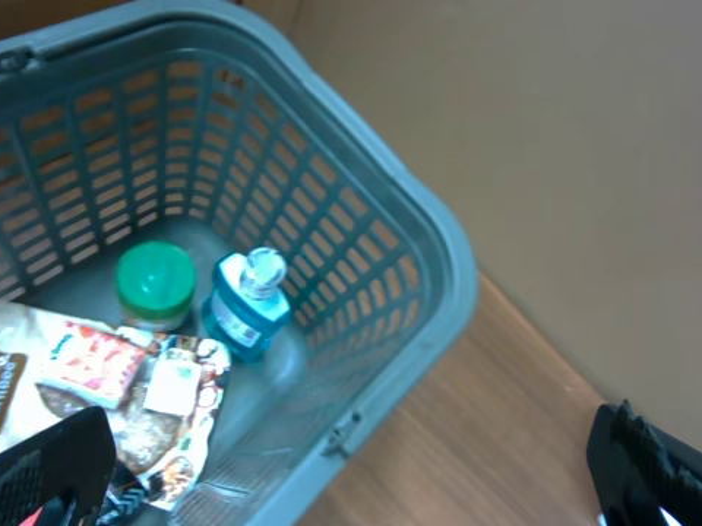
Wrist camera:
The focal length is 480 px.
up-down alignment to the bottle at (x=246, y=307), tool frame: down: 12.9 cm
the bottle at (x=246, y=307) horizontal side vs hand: left
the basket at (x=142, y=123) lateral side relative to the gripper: left
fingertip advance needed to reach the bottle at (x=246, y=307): 26.0 cm
